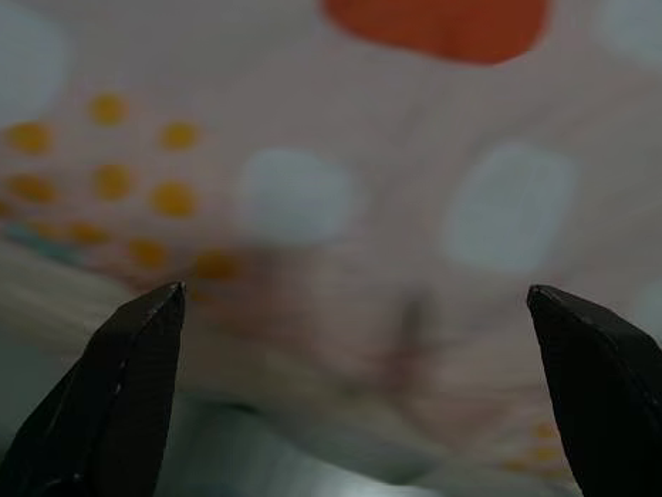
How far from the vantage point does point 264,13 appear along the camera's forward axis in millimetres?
181

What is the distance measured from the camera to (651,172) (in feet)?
0.547

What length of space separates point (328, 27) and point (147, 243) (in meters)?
0.093

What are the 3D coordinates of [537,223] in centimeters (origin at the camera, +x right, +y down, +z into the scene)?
(5.9, -0.7, 16.8)

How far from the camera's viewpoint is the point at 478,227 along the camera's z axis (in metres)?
0.169

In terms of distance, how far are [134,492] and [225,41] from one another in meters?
0.142

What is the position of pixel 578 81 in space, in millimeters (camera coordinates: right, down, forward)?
(74, -50, 173)

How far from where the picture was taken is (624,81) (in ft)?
0.567

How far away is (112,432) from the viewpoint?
72 millimetres

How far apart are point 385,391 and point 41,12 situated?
17.1 cm

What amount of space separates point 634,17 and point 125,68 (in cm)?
16.1

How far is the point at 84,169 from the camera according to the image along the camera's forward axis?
185mm

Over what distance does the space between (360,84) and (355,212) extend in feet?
0.130

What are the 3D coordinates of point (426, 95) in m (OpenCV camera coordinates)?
(0.029, -0.046, 0.174)

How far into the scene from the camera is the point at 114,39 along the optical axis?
182 millimetres

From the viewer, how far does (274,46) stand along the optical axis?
0.179m

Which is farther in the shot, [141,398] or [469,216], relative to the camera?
[469,216]

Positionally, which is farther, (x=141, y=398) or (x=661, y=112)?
(x=661, y=112)

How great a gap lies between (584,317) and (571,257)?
0.079 metres

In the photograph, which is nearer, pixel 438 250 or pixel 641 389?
pixel 641 389

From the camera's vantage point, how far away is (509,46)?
17.8 cm
